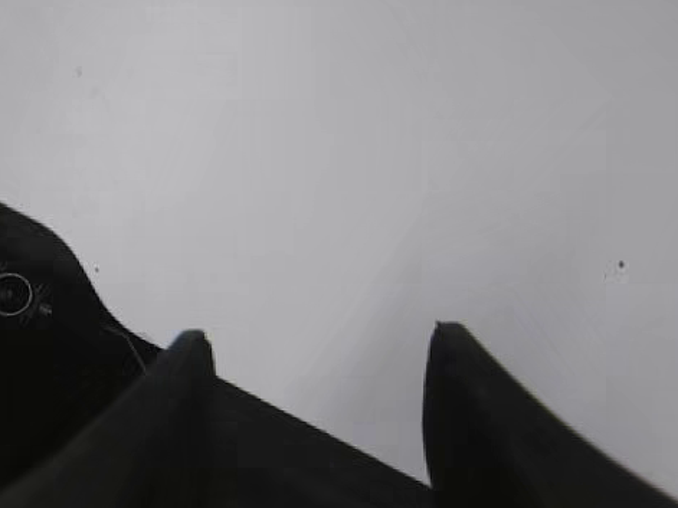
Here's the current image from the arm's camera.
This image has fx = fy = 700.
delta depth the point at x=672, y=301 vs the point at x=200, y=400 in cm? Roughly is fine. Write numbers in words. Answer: twenty-five centimetres
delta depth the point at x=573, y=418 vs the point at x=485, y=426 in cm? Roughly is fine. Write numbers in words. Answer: twenty-six centimetres
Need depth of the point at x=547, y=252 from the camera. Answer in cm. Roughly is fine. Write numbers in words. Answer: thirty-four centimetres
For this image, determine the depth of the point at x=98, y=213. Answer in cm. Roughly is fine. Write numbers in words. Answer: thirty-two centimetres
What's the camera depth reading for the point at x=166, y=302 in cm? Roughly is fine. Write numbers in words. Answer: thirty-two centimetres
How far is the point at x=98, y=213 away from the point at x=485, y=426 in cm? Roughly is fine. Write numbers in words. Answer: twenty-seven centimetres
